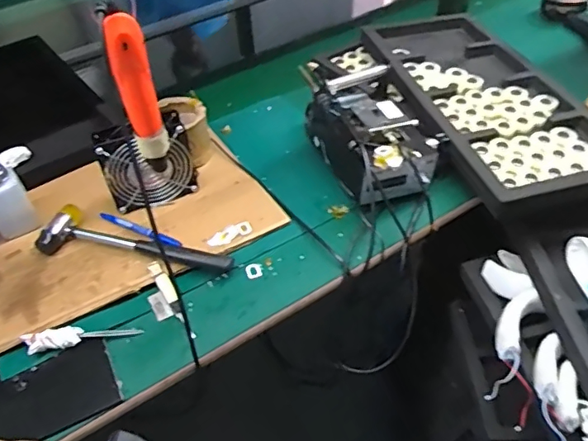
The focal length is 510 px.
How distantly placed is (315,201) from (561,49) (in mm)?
604

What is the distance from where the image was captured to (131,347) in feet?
1.879

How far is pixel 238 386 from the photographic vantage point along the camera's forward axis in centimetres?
117.2

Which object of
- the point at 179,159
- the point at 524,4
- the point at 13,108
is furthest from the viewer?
the point at 524,4

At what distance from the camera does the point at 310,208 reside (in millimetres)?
720

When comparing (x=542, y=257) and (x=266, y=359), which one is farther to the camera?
(x=266, y=359)

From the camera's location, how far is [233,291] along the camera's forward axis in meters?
0.624

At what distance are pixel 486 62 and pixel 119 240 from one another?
66.0 cm

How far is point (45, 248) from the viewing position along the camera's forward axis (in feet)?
2.125

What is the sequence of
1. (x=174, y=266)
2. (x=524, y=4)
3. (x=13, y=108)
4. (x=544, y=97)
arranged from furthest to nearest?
(x=524, y=4) > (x=13, y=108) > (x=544, y=97) > (x=174, y=266)

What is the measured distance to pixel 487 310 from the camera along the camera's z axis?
0.690 meters

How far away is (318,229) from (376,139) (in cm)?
14.2

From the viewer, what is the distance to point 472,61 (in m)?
0.881

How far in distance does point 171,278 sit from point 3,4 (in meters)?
1.004

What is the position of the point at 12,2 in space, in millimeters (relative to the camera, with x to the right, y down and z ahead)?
(-684, -531, 1219)

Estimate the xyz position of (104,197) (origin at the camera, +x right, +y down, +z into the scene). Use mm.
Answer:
(-282, -34, 750)

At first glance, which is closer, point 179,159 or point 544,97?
point 179,159

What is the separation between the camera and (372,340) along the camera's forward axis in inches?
44.11

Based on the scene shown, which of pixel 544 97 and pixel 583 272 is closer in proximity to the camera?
pixel 583 272

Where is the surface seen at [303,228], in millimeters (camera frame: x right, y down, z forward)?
(13, 11, 688)

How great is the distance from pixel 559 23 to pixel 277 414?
1007 millimetres

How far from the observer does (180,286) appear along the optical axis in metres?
0.628

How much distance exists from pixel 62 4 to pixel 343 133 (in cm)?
98.1
